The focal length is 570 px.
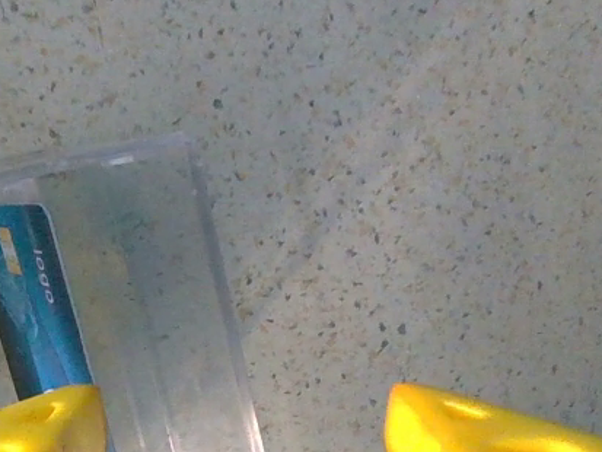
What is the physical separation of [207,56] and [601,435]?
0.809 ft

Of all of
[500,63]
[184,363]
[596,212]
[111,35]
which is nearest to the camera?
[111,35]

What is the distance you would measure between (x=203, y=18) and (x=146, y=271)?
82 mm

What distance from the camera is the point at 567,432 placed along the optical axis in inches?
2.99

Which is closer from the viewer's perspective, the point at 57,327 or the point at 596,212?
the point at 57,327

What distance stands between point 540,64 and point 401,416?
0.19 meters

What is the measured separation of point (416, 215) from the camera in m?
0.22

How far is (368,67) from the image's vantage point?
0.20m

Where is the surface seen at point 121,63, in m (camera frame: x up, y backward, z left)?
(0.049, -0.166, 0.054)

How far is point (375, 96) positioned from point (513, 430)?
148mm

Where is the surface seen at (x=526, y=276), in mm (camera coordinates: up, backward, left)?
(-21, -248, -93)

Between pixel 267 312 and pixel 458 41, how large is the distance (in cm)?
12.4

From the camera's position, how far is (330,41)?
0.20m

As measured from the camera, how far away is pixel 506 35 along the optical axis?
0.750ft

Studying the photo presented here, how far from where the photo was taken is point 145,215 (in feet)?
0.57

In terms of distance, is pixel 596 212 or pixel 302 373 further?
pixel 596 212

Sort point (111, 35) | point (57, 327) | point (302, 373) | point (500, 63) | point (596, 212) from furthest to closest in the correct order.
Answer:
point (596, 212)
point (500, 63)
point (302, 373)
point (111, 35)
point (57, 327)

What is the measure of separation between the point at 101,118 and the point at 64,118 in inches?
0.42

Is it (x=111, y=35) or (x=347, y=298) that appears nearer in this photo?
(x=111, y=35)

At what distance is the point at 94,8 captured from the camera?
6.32 inches

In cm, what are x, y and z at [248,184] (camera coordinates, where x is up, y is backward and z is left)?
(1.4, -18.9, 1.8)

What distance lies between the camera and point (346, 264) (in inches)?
8.24

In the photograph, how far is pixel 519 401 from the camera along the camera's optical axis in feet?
0.84
